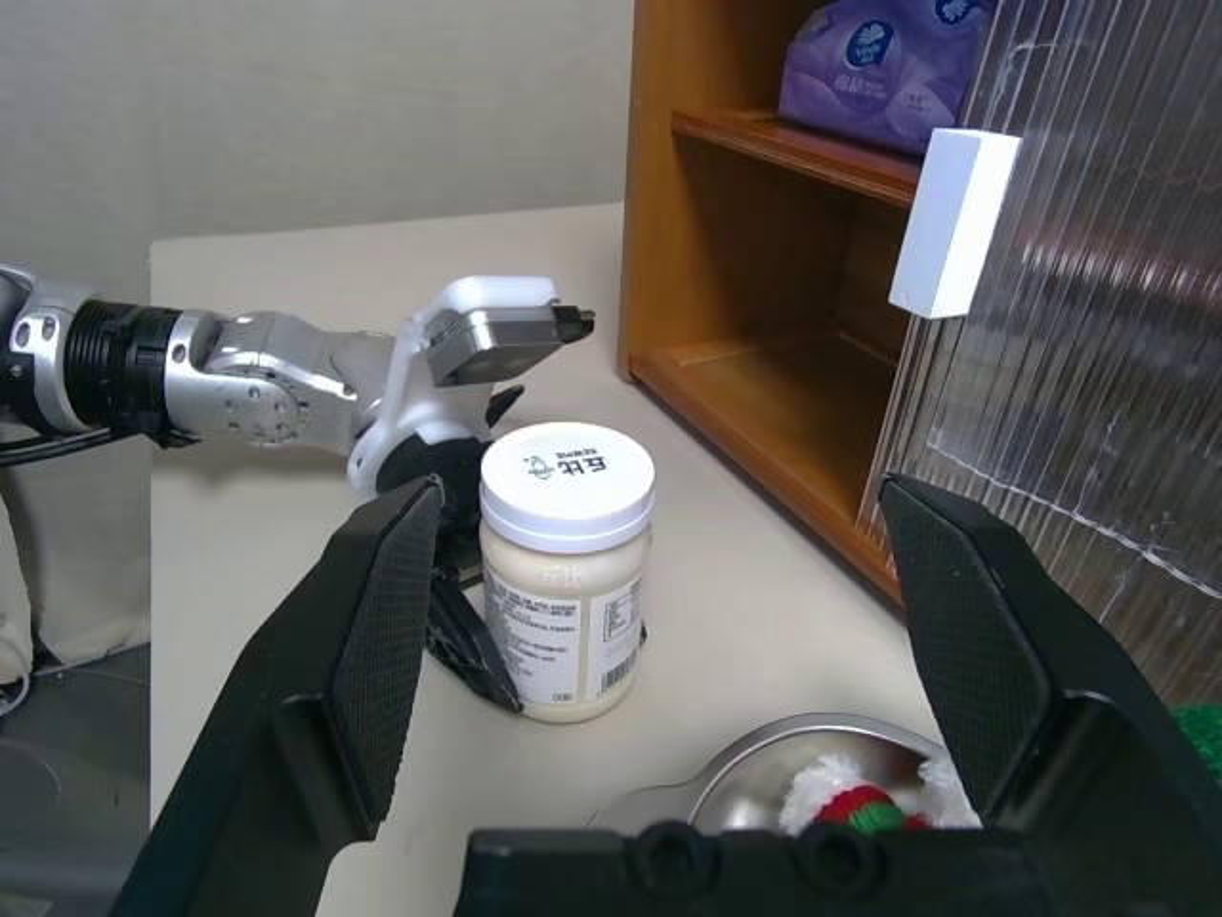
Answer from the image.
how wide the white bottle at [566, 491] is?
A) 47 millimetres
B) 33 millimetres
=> A
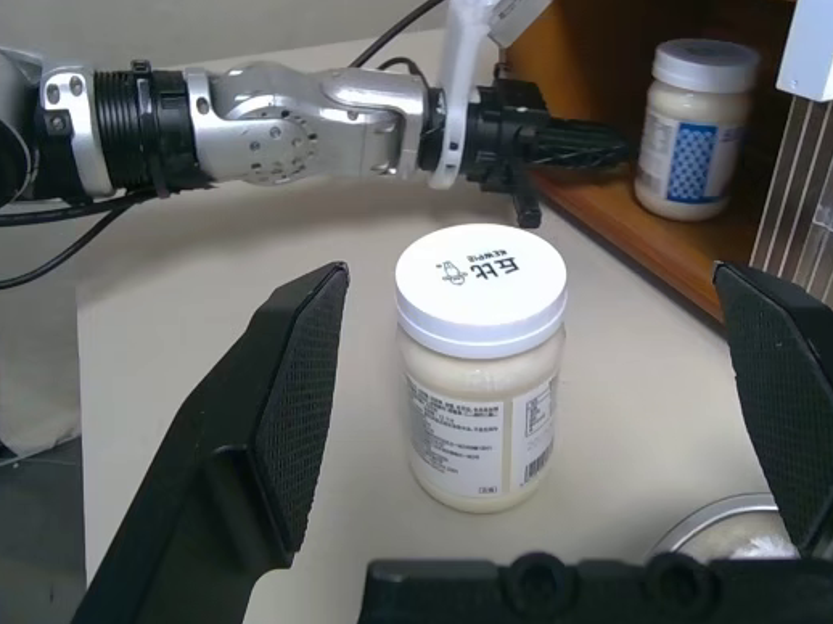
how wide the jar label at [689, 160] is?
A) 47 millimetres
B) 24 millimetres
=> A
